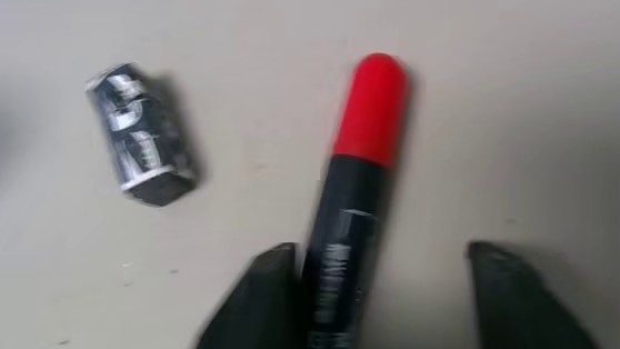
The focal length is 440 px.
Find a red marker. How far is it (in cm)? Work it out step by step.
Pixel: (339, 255)
Edges: (313, 229), (373, 241)
Apparent span = sqrt((373 - 313)^2 + (241 - 229)^2) = 61 px
Real span: about 1.7 cm
Depth = focal length * real span / apparent span = 440 * 1.7 / 61 = 12.3 cm
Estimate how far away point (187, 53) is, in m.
0.15
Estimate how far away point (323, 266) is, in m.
0.12
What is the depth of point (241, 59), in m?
0.14
